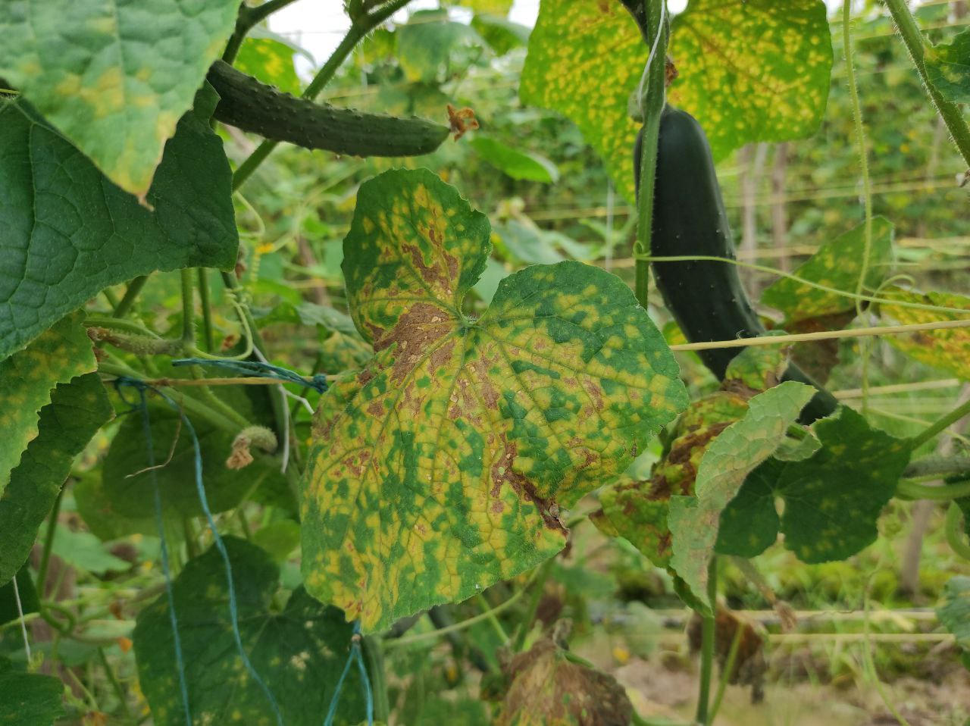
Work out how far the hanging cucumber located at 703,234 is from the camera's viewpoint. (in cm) 61.8cm
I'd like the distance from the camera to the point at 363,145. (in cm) 60.4cm
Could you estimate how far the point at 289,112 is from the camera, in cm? 58.0cm
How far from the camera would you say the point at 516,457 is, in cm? 49.9cm
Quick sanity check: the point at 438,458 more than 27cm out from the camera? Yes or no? yes
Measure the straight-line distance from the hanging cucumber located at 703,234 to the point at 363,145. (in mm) 206mm
